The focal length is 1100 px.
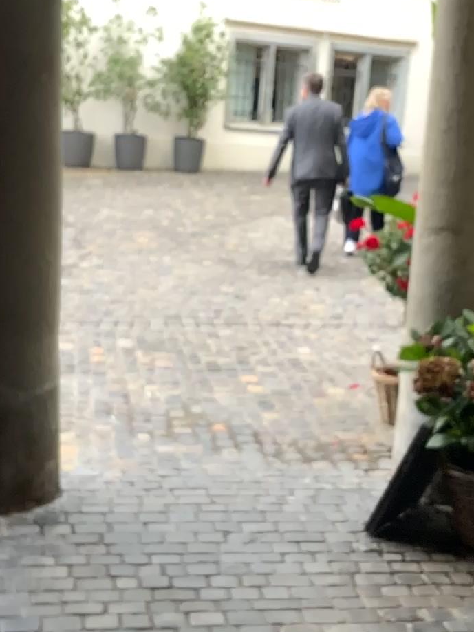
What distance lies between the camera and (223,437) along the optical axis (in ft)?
15.4

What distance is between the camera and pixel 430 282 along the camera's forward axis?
4036mm

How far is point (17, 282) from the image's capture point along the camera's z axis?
375cm

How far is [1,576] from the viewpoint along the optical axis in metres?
3.28

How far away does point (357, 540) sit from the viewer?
3697 mm

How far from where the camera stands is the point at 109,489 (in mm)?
4084

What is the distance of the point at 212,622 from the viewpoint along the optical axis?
10.0 ft

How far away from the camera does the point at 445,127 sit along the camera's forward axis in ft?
12.9
